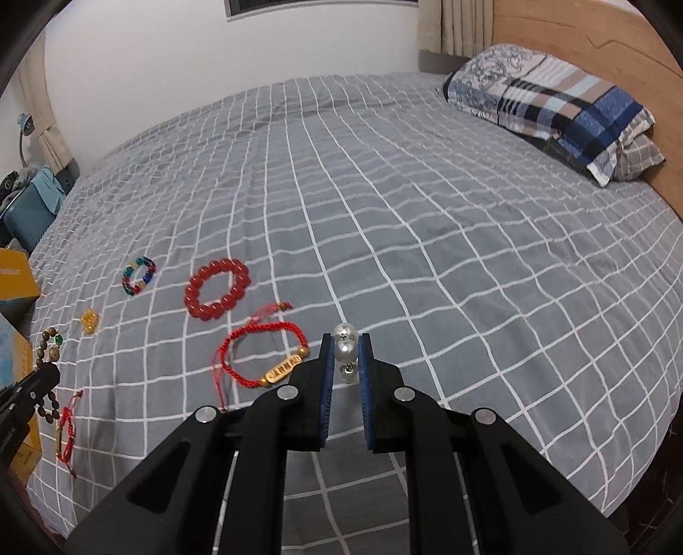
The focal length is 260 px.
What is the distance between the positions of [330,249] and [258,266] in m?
0.075

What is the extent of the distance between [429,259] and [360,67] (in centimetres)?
106.0

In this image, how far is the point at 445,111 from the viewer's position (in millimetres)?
640

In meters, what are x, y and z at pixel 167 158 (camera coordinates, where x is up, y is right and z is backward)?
(0.364, -0.552, -0.599)

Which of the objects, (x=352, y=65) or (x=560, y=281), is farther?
(x=352, y=65)

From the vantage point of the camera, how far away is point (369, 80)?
78.9 centimetres

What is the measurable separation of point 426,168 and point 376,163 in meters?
0.081

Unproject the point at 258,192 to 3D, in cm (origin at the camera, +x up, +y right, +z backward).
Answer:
(13.1, -13.9, -37.0)

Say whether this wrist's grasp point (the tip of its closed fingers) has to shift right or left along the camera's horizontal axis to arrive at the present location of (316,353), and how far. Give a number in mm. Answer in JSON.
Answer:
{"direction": "left", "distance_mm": 25}

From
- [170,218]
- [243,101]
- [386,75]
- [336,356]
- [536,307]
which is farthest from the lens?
[386,75]

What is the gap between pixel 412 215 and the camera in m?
0.283

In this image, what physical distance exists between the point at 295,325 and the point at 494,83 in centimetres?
77.9

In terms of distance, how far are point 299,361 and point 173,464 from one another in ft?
0.455

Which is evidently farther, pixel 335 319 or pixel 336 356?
pixel 335 319

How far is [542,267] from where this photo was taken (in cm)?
22.0

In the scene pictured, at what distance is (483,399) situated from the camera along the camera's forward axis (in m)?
0.155

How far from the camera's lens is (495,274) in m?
0.223

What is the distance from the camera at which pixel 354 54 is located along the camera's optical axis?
0.798 m

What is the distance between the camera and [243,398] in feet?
0.551

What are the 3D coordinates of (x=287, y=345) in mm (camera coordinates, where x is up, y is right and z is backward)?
(-52, -48, -196)

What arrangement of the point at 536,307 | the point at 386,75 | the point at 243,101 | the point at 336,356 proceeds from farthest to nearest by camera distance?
the point at 386,75 > the point at 243,101 > the point at 536,307 > the point at 336,356

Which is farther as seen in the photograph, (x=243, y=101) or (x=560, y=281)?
(x=243, y=101)

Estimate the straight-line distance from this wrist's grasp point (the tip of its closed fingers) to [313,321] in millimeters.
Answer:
86

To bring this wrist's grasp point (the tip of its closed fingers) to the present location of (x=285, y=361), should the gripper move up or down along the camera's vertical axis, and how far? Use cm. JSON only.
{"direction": "down", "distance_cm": 2.4}

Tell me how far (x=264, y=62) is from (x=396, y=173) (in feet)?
2.936

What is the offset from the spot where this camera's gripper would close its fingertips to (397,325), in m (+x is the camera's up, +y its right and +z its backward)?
(-0.001, 0.036, -0.073)

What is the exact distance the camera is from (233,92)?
2.610ft
